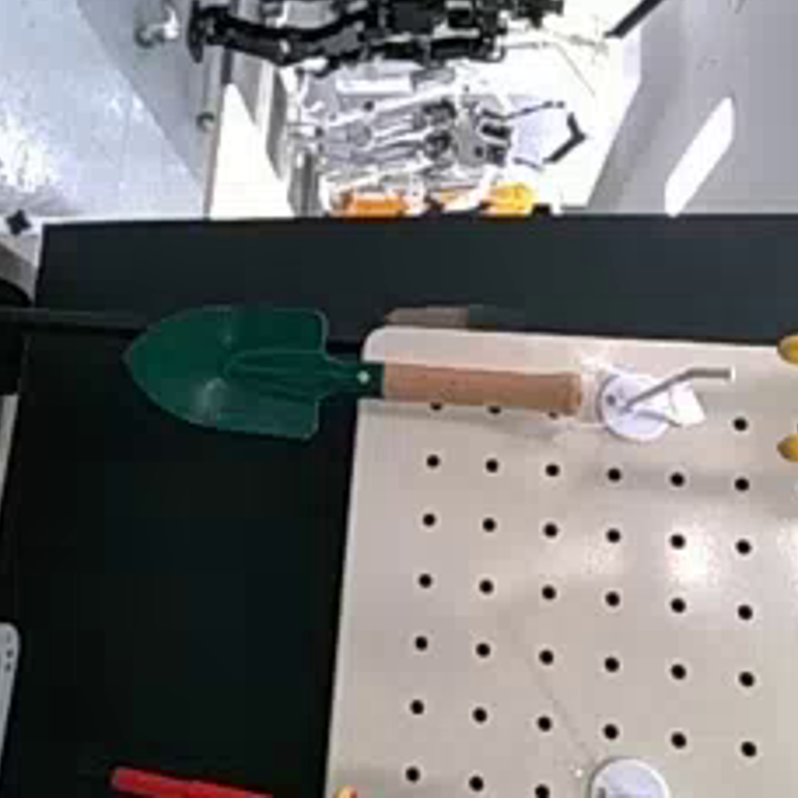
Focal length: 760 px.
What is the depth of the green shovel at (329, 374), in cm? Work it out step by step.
Actual size ≈ 21.0 cm
Edge pixels: (131, 374), (575, 374)
Size in pixels = 575 - 131 = 444 px
Distance = focal length · actual size / size in pixels = 760 · 21.0 / 444 = 35.9 cm
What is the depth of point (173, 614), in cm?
47.7
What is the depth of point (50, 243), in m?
0.552
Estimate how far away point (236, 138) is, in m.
1.393
